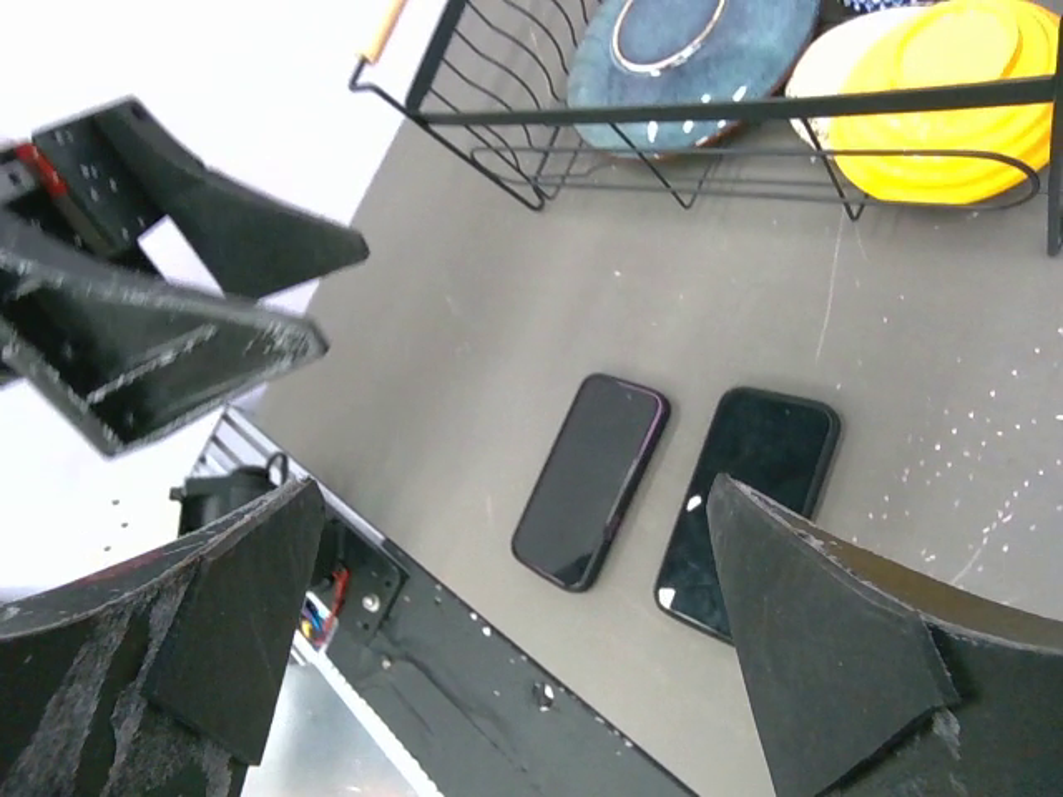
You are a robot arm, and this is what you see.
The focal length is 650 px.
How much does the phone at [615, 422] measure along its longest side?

14.9 cm

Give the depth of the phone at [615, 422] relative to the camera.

46.3 cm

